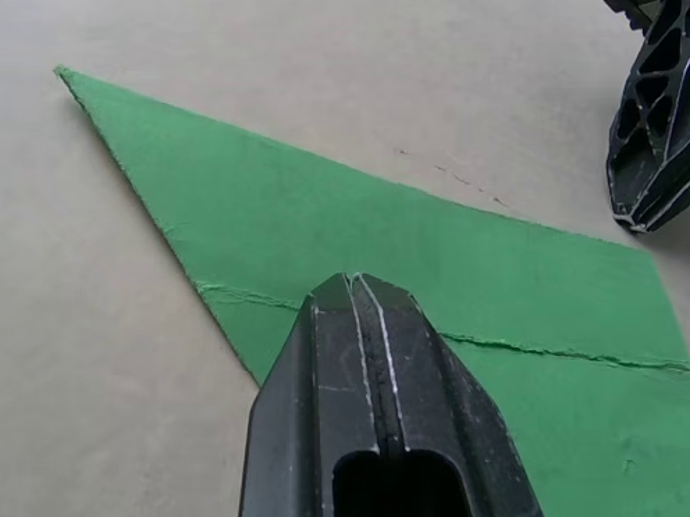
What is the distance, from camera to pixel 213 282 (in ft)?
0.326

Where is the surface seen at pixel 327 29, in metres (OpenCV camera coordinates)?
(-0.005, -0.065, 0.155)

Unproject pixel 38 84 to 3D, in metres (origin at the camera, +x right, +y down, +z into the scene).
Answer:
(-0.063, -0.036, 0.108)

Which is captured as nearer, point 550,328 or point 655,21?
point 550,328

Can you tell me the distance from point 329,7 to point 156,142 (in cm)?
7.9

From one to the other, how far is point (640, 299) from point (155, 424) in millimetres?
119

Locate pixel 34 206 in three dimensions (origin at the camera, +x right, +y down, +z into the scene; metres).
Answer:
(-0.056, -0.009, 0.095)

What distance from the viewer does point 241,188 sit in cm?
11.2

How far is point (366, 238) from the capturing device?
116 mm

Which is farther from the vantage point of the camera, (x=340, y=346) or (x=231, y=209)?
(x=231, y=209)

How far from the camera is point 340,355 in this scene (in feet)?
0.226

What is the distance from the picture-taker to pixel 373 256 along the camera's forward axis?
0.373 feet

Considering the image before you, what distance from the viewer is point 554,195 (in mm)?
154

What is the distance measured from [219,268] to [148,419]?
3.0cm

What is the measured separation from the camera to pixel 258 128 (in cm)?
12.4

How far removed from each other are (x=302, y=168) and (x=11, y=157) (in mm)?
58

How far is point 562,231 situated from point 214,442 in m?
0.103

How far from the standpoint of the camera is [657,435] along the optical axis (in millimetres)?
113

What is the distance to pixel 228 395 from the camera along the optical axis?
92 millimetres

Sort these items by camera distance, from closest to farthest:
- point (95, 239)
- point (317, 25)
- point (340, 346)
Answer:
point (340, 346)
point (95, 239)
point (317, 25)

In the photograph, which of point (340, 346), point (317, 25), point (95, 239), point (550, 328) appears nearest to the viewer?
point (340, 346)

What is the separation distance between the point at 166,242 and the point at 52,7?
67 mm
